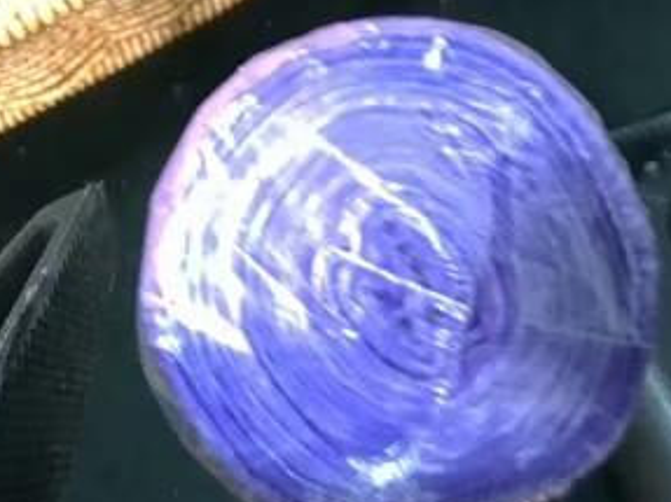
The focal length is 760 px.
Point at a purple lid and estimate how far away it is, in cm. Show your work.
Position in the image: (393, 283)
Endpoints: (159, 400), (625, 167)
Apparent size = sqrt((625 - 159)^2 + (400 - 167)^2) = 521 px
Real size ≈ 6.3 cm
Depth = focal length * real size / apparent size = 760 * 6.3 / 521 = 9.2 cm
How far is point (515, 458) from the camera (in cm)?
8.7
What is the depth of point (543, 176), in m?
0.086
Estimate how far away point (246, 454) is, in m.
0.089
